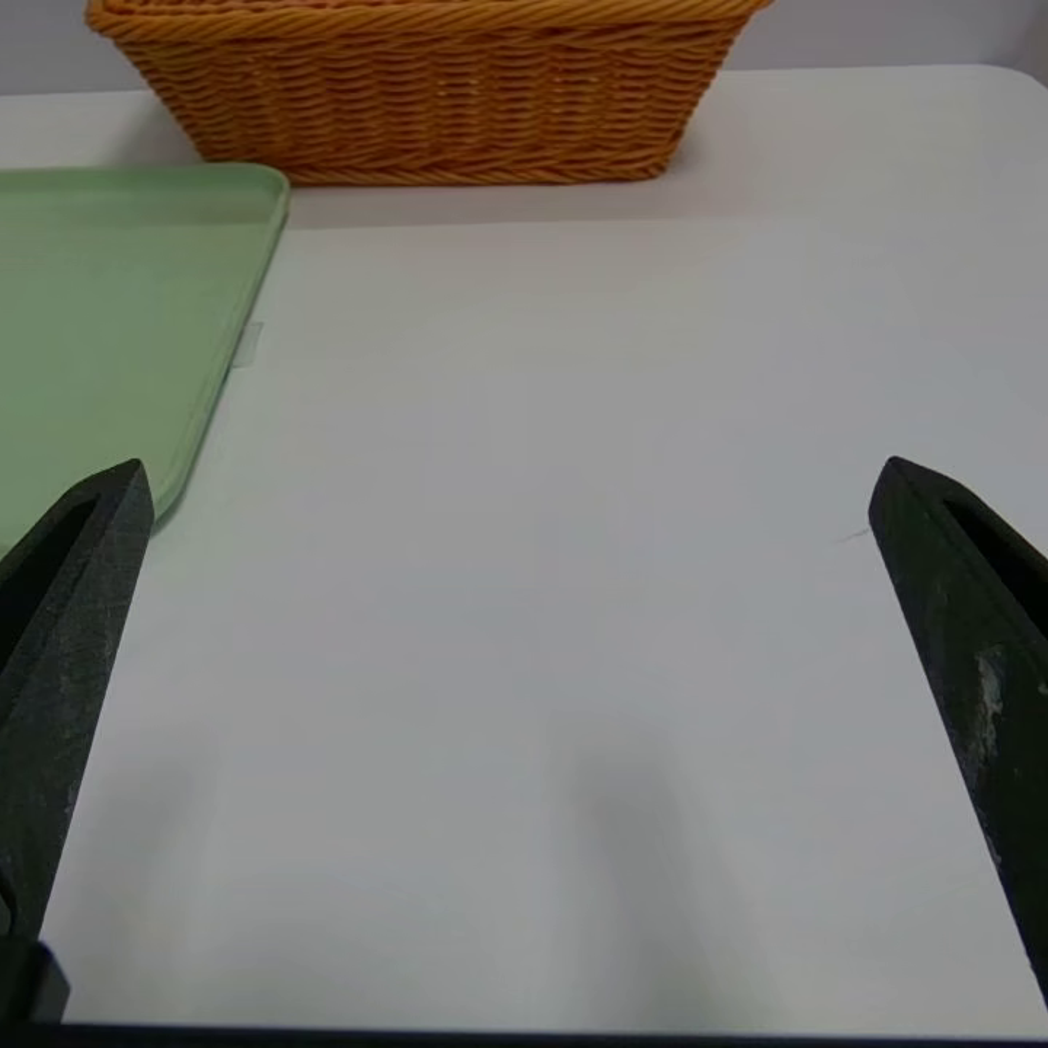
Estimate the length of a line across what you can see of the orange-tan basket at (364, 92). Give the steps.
True span: about 23.9 cm
Edge pixels: (156, 92), (702, 92)
Span in pixels = 702 - 156 = 546 px
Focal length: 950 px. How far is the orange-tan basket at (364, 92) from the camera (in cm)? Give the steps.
Distance = focal length * true span / span in pixels = 950 * 23.9 / 546 = 41.6 cm
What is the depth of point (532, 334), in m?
0.351
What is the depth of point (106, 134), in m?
0.521
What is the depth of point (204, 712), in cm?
23.0
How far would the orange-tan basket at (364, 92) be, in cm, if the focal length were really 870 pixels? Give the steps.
Distance = focal length * true span / span in pixels = 870 * 23.9 / 546 = 38.1 cm
